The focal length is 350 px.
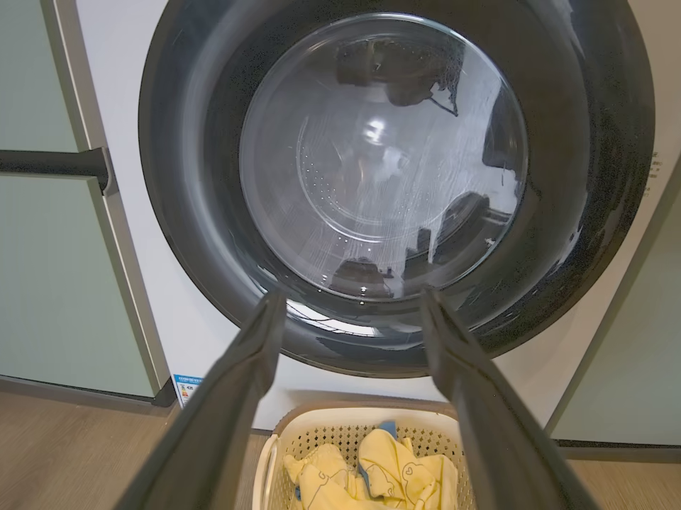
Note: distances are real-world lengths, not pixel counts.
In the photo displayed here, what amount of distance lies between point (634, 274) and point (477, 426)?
437 mm

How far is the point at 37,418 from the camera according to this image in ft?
2.243

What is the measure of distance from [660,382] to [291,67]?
24.48 inches

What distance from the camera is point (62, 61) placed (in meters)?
0.332

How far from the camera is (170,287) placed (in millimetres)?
469

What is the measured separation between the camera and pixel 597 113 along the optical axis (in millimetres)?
275

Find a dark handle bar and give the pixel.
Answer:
(1,162)

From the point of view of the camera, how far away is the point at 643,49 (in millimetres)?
245

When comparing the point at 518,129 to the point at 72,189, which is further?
the point at 72,189

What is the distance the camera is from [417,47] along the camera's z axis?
30.6cm

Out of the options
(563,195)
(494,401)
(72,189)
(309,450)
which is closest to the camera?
(494,401)

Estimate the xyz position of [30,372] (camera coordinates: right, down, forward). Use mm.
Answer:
(-550, 209, 620)

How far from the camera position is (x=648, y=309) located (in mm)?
395

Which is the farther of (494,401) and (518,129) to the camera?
(518,129)

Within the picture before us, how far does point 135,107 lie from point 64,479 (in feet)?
2.066

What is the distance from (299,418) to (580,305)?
40.1 cm

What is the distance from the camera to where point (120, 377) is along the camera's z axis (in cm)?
59.0

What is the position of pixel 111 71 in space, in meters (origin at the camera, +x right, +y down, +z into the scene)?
(-0.223, -0.180, 0.335)
